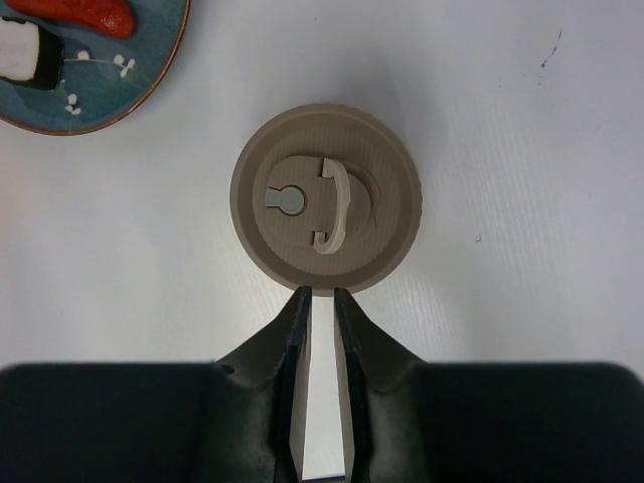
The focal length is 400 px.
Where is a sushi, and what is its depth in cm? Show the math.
Position in the image: (32, 52)
Endpoints: (24, 85), (34, 24)
Apparent size = sqrt((34 - 24)^2 + (85 - 24)^2) = 62 px
Actual size ≈ 4.1 cm
Depth = focal length * actual size / apparent size = 400 * 4.1 / 62 = 26.5 cm
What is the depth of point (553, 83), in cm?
25.5
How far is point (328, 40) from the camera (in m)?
0.27
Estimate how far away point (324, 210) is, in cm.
23.3
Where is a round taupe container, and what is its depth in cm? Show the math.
Position in the image: (327, 198)
Endpoints: (230, 200), (421, 200)
Apparent size = 421 - 230 = 191 px
Actual size ≈ 11.3 cm
Depth = focal length * actual size / apparent size = 400 * 11.3 / 191 = 23.7 cm
